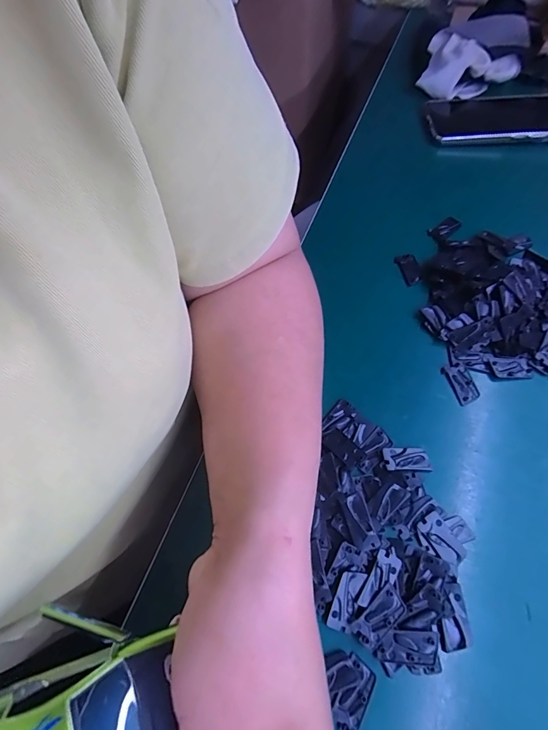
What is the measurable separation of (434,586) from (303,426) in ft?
0.434

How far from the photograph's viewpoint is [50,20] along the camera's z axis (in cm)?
11.3

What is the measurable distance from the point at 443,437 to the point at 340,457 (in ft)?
0.264

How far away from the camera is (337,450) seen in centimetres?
27.6

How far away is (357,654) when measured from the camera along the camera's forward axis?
22.6 centimetres

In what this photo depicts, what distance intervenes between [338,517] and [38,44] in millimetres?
265

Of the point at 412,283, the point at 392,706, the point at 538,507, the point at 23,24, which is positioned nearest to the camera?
the point at 23,24

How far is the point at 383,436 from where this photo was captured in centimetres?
28.5

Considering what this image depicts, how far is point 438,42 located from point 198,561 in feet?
1.989

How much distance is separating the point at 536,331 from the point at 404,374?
0.381 ft

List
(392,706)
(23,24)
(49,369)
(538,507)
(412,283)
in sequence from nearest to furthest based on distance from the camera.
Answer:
1. (23,24)
2. (49,369)
3. (392,706)
4. (538,507)
5. (412,283)

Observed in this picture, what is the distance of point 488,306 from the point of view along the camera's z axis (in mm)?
308

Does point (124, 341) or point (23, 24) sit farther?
point (124, 341)

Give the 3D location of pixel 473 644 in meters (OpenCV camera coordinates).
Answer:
(0.115, 0.162, 0.226)

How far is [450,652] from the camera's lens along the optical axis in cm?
22.5

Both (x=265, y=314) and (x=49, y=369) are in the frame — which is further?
(x=265, y=314)

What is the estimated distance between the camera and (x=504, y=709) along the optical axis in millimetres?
216

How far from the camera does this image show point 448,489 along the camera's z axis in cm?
27.0

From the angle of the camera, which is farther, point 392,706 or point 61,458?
point 392,706

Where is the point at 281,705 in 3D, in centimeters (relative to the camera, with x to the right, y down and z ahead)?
(0.3, 12.0, 13.8)

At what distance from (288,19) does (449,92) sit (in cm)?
33.0

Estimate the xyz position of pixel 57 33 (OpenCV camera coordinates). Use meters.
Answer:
(-0.064, -0.097, 0.115)

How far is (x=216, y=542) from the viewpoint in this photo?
19.2 centimetres
